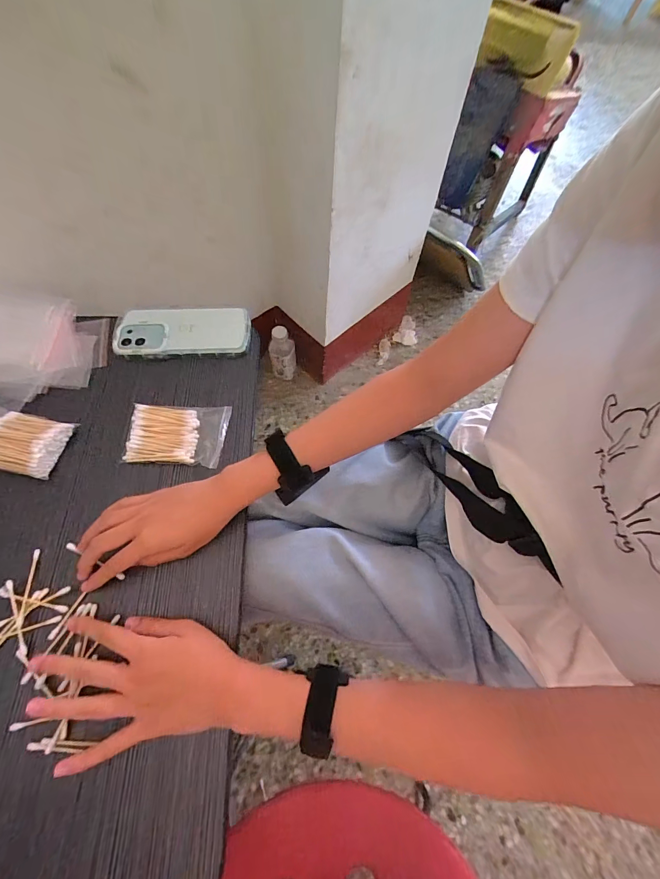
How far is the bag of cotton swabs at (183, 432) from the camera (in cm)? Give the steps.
Opposite edges: (129, 430), (225, 437)
Actual span across the line of sight ≈ 11.0 cm
Span in pixels = √((225 - 129)² + (437 - 430)²) = 96 px
Focal length ≈ 350 px
Distance = focal length × actual span / span in pixels = 350 × 11.0 / 96 = 40.1 cm
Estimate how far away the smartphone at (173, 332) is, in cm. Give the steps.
Opposite edges: (113, 334), (250, 330)
Actual span across the line of sight ≈ 18.0 cm
Span in pixels = √((250 - 113)² + (334 - 330)²) = 137 px
Distance = focal length × actual span / span in pixels = 350 × 18.0 / 137 = 46.0 cm
